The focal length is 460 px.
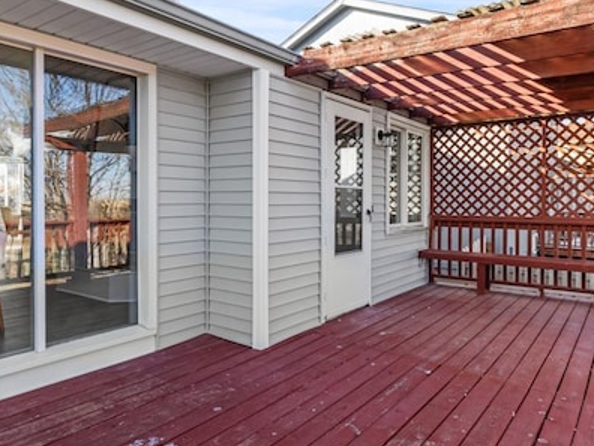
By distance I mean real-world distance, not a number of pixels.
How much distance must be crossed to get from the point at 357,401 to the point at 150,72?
8.81 feet

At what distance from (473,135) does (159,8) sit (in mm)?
4330

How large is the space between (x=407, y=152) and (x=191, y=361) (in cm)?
355

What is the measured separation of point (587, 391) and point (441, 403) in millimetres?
946

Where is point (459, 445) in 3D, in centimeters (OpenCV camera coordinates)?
(78, 106, 219)

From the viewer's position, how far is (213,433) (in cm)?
236

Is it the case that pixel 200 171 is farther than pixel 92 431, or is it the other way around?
pixel 200 171

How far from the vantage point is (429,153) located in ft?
20.0

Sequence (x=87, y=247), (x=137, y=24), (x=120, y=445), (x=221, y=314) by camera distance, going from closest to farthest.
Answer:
(x=120, y=445), (x=137, y=24), (x=87, y=247), (x=221, y=314)

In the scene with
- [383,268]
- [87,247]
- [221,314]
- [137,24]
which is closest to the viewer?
[137,24]

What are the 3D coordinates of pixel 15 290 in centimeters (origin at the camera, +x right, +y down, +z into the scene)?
(-172, 41, 294)

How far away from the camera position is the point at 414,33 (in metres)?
2.99

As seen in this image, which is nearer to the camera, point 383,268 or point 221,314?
point 221,314

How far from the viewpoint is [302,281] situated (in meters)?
4.05

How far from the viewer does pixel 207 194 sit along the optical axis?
3.95 meters

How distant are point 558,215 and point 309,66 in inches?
143

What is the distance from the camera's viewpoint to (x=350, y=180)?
4.63m

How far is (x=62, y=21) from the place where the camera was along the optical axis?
8.83 feet

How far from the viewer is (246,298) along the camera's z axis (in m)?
3.70

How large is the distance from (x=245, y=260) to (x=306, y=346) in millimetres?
831

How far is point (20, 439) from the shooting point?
7.66ft

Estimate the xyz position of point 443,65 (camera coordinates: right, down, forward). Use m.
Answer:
(1.13, -1.21, 3.50)
